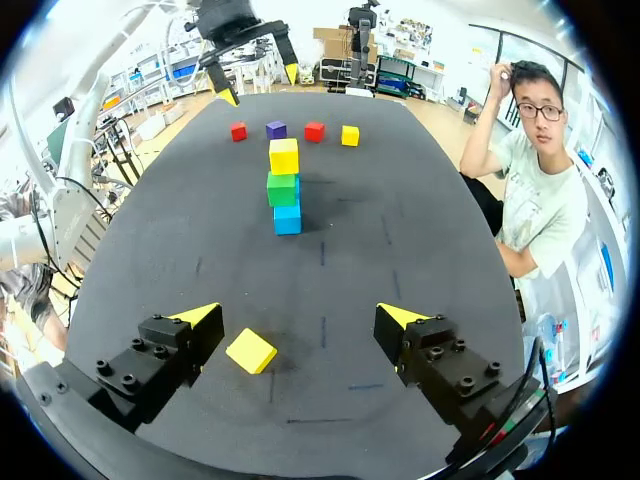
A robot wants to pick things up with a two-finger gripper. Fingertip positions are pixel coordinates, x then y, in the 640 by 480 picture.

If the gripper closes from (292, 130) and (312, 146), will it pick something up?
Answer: No

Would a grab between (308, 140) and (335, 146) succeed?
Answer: No

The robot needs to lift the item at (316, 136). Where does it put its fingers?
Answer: [[302, 132], [328, 137]]

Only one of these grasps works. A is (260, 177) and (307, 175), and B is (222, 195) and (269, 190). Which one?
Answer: A

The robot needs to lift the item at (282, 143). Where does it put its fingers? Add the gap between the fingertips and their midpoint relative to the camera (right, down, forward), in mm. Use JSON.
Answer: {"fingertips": [[254, 177], [313, 173]], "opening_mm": 67, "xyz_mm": [-27, -66, 232]}

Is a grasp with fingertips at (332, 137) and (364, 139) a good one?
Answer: Yes

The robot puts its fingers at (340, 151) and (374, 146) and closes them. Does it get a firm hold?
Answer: No

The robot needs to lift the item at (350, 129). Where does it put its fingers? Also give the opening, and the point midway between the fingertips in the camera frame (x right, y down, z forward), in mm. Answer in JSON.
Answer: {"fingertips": [[332, 141], [366, 138]], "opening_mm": 72, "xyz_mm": [83, -182, 378]}

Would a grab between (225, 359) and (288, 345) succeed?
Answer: Yes

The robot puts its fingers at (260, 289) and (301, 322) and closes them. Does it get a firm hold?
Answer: No

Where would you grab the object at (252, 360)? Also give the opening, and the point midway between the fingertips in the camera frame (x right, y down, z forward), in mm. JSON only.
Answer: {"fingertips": [[234, 335], [279, 370]], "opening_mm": 54, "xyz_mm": [-47, 109, 166]}

